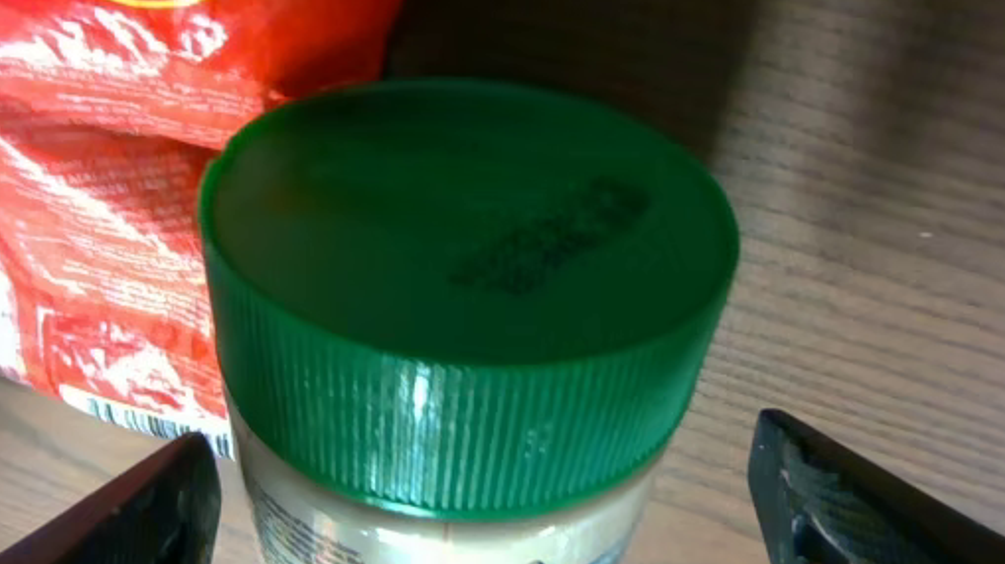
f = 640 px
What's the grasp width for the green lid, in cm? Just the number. 5.6
